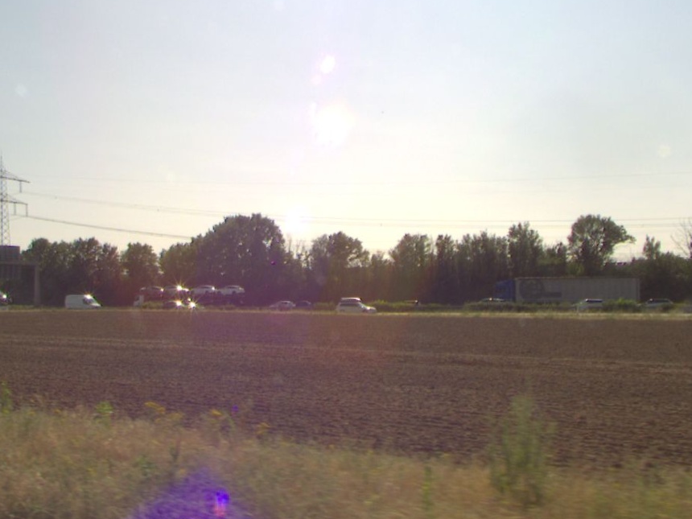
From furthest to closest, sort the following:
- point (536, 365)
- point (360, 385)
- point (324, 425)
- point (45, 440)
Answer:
point (536, 365) > point (360, 385) > point (324, 425) > point (45, 440)

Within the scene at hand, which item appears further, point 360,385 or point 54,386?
point 360,385

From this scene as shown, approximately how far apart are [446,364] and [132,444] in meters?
17.8

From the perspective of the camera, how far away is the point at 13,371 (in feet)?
58.8

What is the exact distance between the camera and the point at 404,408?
12.9m

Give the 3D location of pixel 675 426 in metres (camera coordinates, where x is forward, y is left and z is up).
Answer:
(11.90, -4.68, -2.33)

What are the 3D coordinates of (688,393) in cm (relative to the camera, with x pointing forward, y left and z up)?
(1639, -668, -258)

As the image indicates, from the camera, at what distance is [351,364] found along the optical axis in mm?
21750

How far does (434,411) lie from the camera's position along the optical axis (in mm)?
12702

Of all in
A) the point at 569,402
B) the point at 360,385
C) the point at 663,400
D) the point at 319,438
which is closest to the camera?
the point at 319,438

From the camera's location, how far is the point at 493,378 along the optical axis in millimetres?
18440

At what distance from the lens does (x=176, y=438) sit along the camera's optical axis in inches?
292

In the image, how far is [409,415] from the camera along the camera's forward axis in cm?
1228

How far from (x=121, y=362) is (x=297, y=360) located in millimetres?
5158

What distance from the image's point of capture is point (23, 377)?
645 inches

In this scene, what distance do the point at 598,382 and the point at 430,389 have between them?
466 cm

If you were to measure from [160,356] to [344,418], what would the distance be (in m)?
13.7

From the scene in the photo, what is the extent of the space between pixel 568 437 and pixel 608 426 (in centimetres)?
118

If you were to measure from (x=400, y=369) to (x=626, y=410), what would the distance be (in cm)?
767

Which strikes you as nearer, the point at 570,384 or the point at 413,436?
the point at 413,436

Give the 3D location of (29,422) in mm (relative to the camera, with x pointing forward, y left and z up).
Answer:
(7415, 3122, -1547)

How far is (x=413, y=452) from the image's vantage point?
30.8 feet

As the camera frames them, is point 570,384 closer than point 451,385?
No
